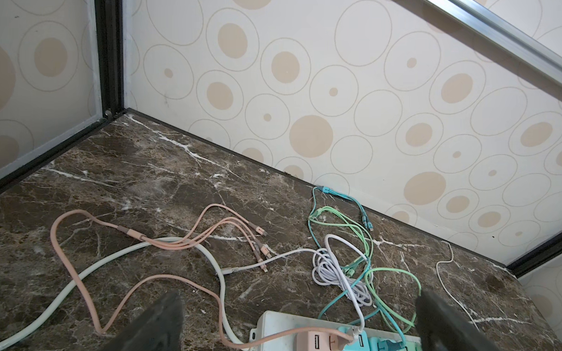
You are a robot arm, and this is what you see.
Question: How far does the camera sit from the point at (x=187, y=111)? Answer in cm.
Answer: approx. 56.5 centimeters

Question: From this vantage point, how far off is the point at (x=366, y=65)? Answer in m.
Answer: approx. 0.462 meters

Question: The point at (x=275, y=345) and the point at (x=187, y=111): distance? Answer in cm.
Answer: approx. 47.9 centimeters

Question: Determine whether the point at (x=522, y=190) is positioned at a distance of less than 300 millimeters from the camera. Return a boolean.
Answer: false

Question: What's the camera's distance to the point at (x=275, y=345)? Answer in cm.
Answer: approx. 28.8 centimeters

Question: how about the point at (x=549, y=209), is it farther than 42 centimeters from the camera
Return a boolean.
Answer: true

